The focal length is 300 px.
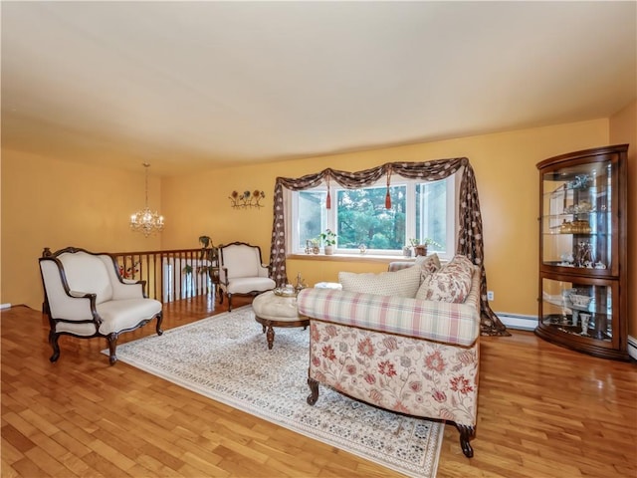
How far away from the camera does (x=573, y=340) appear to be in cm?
317

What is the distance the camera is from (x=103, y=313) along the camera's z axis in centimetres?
291

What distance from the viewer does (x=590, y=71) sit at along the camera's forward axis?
7.87 feet

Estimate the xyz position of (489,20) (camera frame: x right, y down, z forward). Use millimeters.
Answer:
(1022, -1308, 1814)

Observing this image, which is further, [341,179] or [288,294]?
[341,179]

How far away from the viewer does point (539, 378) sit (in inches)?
99.8

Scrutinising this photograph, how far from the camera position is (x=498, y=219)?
3.96m

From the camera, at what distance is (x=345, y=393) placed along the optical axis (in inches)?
77.2

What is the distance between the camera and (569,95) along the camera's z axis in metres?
2.82

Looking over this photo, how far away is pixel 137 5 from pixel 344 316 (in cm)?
213

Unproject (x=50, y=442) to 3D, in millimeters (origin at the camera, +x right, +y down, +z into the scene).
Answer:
(-1547, 1174, 1747)

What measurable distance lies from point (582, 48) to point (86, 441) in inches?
159

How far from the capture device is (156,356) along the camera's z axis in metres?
2.93

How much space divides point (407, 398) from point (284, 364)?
1328 millimetres

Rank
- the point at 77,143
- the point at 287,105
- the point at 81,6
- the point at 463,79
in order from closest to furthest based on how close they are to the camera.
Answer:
the point at 81,6
the point at 463,79
the point at 287,105
the point at 77,143

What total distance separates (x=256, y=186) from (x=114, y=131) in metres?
2.45

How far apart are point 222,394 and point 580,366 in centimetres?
315

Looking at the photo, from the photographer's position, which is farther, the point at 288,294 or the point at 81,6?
the point at 288,294

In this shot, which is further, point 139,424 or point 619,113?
point 619,113

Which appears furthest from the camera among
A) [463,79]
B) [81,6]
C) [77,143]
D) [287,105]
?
[77,143]

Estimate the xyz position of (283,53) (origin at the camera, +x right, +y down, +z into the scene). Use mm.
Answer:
(-250, -1315, 2146)

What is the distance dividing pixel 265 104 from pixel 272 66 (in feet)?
2.35

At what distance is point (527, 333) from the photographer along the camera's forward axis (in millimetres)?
3721
